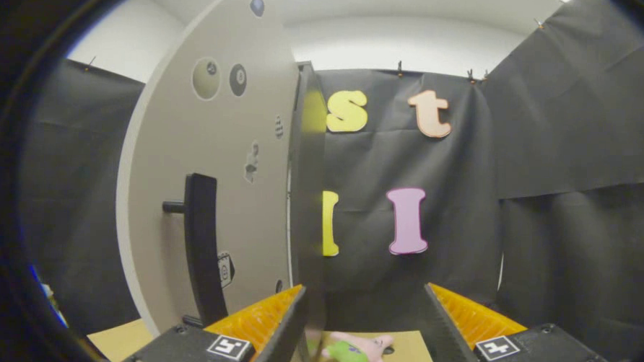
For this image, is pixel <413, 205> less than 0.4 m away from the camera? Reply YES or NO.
NO
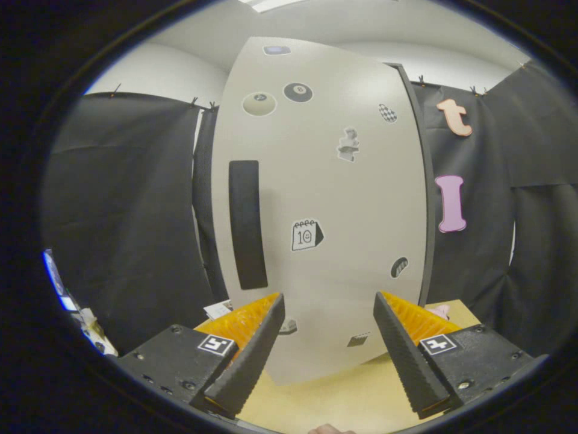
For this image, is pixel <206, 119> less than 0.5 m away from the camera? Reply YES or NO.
NO
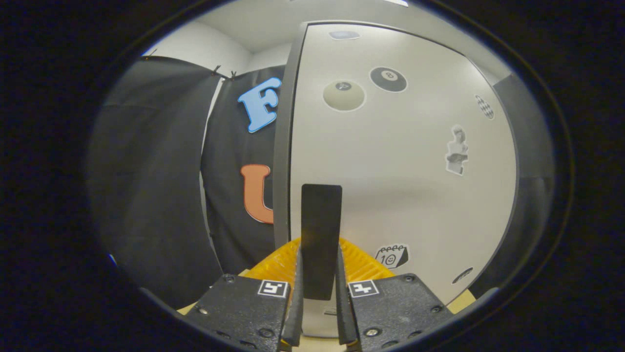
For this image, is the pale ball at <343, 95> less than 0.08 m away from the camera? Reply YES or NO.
NO
